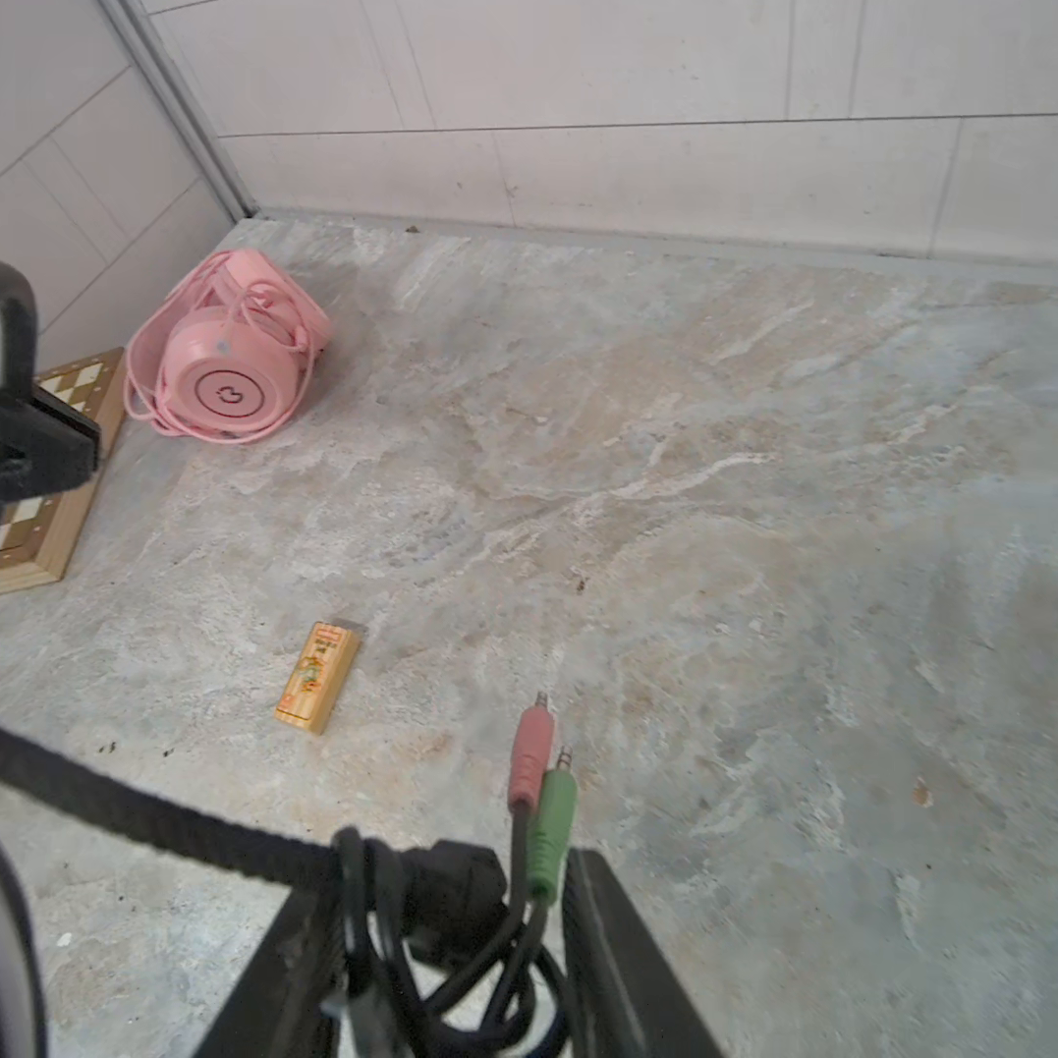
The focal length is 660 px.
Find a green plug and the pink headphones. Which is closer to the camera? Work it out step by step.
Green plug: pixel (556, 818), depth ~ 11.4 cm
Pink headphones: pixel (227, 368), depth ~ 50.1 cm
Depths: 11.4 < 50.1
Closer to the camera: green plug
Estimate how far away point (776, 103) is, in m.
0.43
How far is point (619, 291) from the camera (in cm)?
50.9
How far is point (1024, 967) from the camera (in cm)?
24.2
